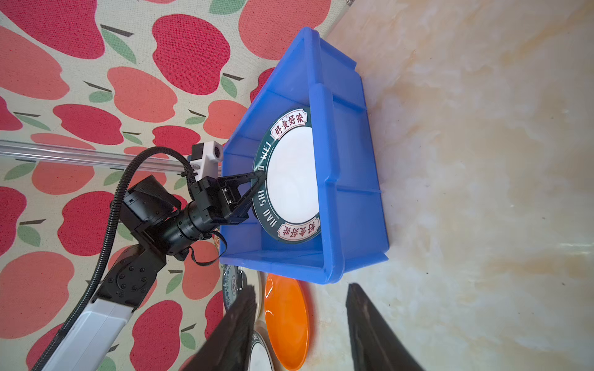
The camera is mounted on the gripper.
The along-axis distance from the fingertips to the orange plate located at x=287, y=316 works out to 165 mm.
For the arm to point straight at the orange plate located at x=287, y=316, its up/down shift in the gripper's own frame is 287 mm down.
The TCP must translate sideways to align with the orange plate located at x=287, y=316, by 19 mm left.
